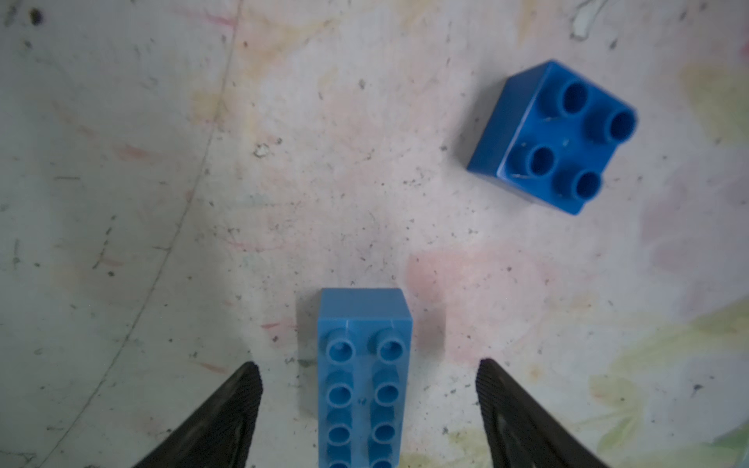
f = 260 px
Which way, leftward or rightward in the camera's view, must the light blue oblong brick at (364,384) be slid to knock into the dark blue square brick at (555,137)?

rightward

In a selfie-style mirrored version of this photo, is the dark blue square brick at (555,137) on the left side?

yes

